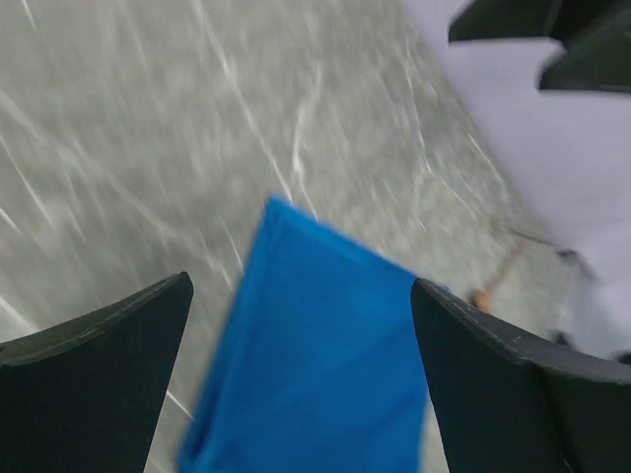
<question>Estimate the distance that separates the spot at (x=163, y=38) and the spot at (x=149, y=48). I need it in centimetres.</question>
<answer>roughly 1.9 centimetres</answer>
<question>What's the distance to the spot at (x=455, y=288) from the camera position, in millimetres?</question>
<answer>roughly 498 millimetres</answer>
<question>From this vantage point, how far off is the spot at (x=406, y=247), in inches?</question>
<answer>roughly 18.4 inches</answer>
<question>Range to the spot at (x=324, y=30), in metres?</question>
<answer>roughly 0.490 metres</answer>
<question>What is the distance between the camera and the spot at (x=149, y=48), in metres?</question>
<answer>roughly 0.349 metres</answer>
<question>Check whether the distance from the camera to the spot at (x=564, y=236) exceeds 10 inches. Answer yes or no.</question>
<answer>yes</answer>
